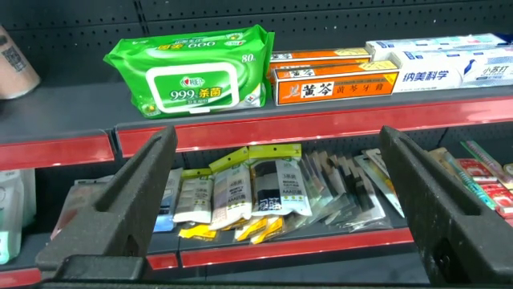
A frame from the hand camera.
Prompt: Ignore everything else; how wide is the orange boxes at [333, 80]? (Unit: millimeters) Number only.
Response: 54

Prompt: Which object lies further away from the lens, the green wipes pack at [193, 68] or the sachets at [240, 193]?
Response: sachets

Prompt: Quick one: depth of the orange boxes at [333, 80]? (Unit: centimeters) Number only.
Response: 41.5

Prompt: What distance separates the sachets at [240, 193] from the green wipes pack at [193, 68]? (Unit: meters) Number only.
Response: 0.503

